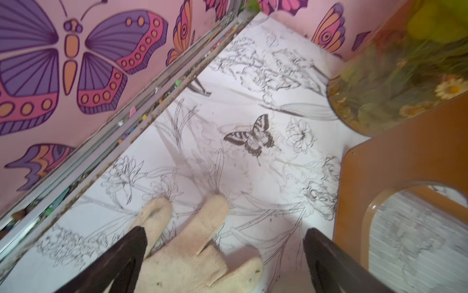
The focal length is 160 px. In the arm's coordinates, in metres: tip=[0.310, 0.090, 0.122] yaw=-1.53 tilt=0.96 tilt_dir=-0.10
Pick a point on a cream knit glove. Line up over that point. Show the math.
Cream knit glove: pixel (187, 253)
Where the gripper would land: (208, 235)
Error right in the picture ≈ -0.022 m
Error up in the picture ≈ -0.016 m
Picture right, in the arm's axes = (cos(yaw), sin(yaw)) = (cos(-1.53), sin(-1.53)) = (0.041, -0.999)
Picture up, in the arm's axes = (-sin(yaw), cos(yaw)) = (0.999, 0.041)
Move = error right × picture right + error up × picture up = -0.022 × (0.041, -0.999) + (-0.016) × (0.999, 0.041) = (-0.017, 0.021) m
New position = tip + move = (0.310, 0.090) + (-0.017, 0.021) = (0.293, 0.111) m
Length of the move = √((-0.017)² + 0.021²) = 0.027 m
Lined up to begin with (within 0.02 m)? 0.027 ≥ 0.02, so no
